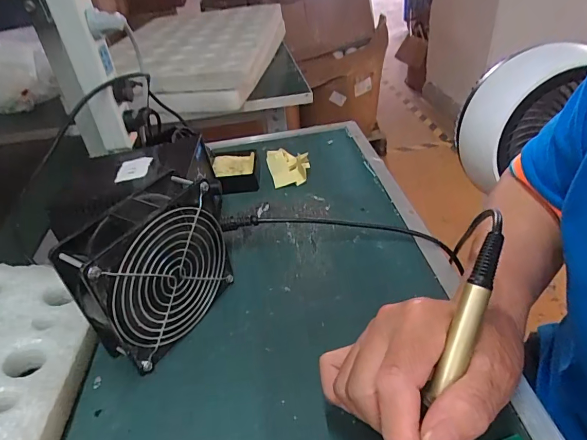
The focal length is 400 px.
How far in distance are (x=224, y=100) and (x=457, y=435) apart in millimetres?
658

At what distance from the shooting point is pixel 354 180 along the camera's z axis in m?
0.52

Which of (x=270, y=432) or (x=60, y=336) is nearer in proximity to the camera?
(x=270, y=432)

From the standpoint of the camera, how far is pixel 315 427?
0.27 meters

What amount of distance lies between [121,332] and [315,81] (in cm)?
178.3

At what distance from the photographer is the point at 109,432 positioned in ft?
0.93

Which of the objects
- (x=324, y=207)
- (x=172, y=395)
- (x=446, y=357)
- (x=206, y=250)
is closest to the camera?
(x=446, y=357)

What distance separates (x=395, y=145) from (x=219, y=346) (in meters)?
2.11

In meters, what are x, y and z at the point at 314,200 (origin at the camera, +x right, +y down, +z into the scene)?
(0.025, -0.024, 0.487)

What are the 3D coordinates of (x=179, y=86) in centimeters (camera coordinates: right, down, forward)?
(-20.5, -24.1, 71.8)

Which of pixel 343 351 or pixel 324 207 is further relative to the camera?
pixel 324 207

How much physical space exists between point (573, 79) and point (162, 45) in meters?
0.79

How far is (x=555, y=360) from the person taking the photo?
0.35m

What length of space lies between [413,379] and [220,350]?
0.627ft

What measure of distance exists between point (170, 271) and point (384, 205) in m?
0.26

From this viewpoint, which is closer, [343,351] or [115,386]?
[343,351]

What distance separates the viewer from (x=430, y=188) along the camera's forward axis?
2064mm

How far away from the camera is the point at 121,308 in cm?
28.1

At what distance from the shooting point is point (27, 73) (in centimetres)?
85.7

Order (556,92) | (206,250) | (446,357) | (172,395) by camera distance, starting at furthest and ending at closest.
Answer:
(556,92) > (206,250) > (172,395) > (446,357)

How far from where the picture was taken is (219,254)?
1.174 feet

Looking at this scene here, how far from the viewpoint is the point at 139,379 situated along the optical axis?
12.41 inches

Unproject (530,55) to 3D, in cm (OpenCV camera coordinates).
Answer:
(35.2, -24.5, 59.5)
